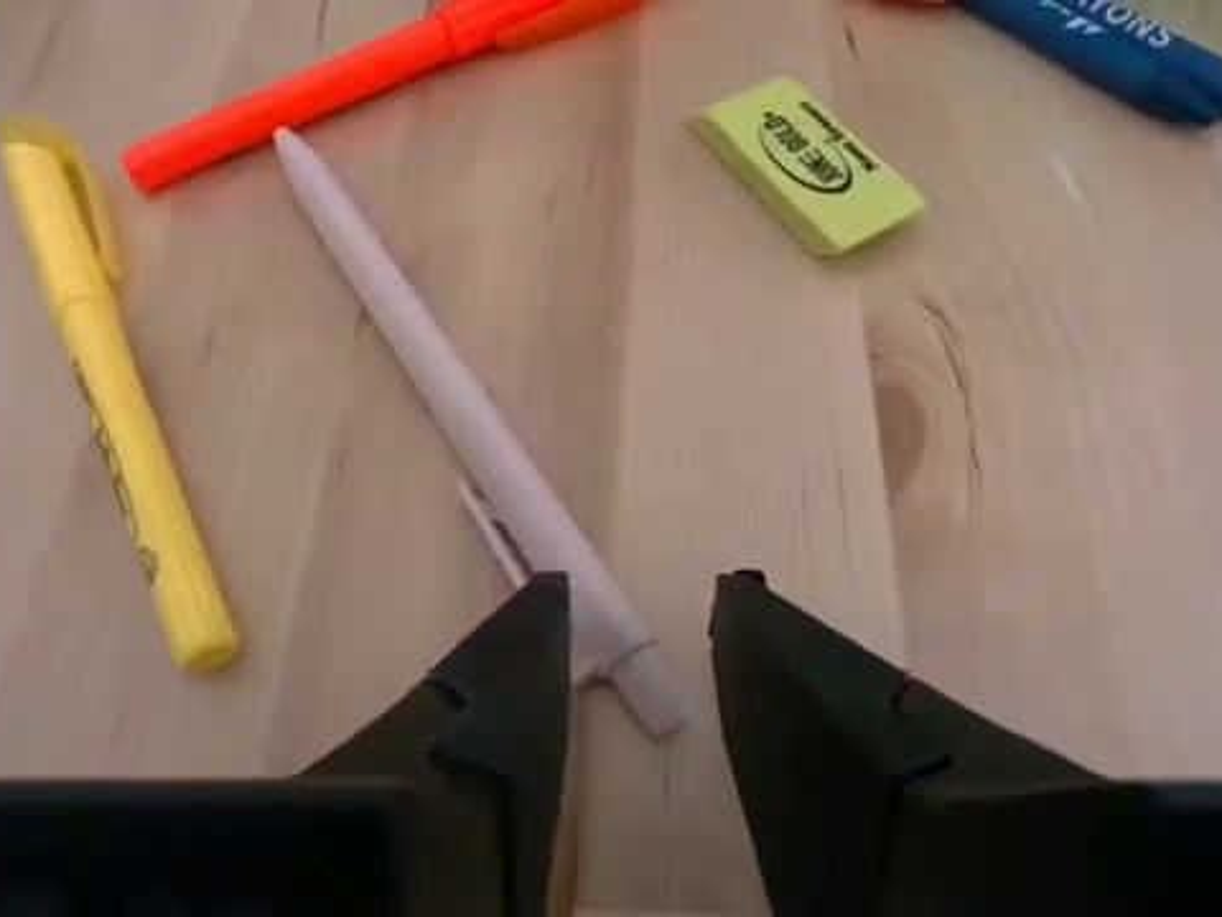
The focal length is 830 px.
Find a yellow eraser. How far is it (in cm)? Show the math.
Position in the image: (808, 164)
Edges: (766, 205), (844, 128)
Size in pixels = √((844 - 766)² + (205 - 128)²) = 110 px
True size ≈ 2.2 cm
Depth = focal length × true size / size in pixels = 830 × 2.2 / 110 = 16.6 cm
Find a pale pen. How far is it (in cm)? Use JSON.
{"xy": [469, 434], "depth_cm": 13.5}
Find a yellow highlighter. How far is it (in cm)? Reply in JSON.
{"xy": [115, 393], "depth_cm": 14.2}
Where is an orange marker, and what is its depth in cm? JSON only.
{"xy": [378, 80], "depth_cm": 17.9}
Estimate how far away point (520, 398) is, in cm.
14.2
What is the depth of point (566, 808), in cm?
11.1
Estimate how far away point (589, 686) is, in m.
0.118
